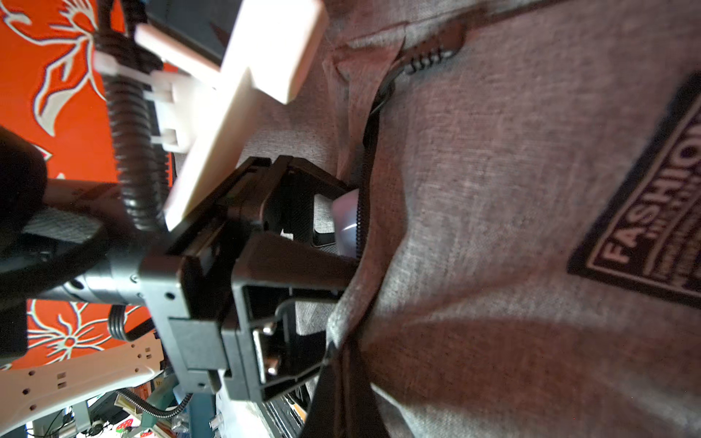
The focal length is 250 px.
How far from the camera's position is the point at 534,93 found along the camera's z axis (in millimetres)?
67

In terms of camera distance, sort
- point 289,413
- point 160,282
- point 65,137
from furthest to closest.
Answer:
point 65,137, point 289,413, point 160,282

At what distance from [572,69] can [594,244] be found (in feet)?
0.14

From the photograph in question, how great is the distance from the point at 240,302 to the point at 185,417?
85.8cm

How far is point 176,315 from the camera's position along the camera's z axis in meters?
0.09

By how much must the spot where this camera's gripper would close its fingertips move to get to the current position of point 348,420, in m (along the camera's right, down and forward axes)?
(0.002, -0.003, -0.035)

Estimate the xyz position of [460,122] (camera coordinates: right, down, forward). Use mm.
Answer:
(37, -26, 77)

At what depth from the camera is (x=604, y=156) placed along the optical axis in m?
0.06

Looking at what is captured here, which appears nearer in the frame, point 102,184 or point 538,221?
point 538,221

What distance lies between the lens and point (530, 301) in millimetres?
72

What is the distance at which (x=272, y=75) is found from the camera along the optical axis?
0.08m

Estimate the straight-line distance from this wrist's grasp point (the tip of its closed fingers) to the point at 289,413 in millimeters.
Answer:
379

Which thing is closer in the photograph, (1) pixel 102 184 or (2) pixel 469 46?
(2) pixel 469 46

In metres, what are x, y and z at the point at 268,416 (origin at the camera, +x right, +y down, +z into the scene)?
(-0.133, 0.341, 0.436)

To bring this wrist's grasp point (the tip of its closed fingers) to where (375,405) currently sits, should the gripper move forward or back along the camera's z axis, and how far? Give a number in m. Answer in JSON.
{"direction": "back", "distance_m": 0.031}

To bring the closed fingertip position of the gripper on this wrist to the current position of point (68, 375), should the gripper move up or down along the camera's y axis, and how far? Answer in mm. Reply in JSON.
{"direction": "down", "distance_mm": 157}

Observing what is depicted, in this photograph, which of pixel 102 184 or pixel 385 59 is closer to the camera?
pixel 385 59

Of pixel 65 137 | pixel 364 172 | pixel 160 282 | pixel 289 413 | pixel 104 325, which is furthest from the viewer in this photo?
pixel 104 325

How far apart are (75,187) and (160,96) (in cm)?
8.4

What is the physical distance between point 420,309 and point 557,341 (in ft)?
0.13

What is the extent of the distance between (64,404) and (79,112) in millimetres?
486

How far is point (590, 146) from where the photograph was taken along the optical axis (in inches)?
2.40

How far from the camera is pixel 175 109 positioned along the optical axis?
0.09 meters

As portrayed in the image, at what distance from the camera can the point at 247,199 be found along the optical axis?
0.349ft

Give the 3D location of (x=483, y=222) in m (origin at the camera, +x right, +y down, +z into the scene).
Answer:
(0.043, 0.003, 0.075)

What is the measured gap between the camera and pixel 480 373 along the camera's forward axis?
80mm

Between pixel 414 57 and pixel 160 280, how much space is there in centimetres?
11.6
